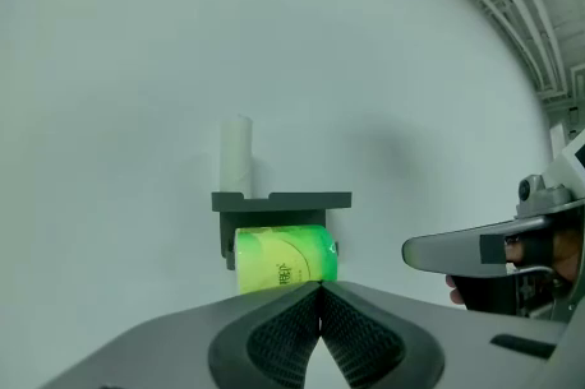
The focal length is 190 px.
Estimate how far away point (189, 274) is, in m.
0.24
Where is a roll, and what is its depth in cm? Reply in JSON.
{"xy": [285, 258], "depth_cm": 18.9}
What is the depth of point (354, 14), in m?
0.39
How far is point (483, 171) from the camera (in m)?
0.57
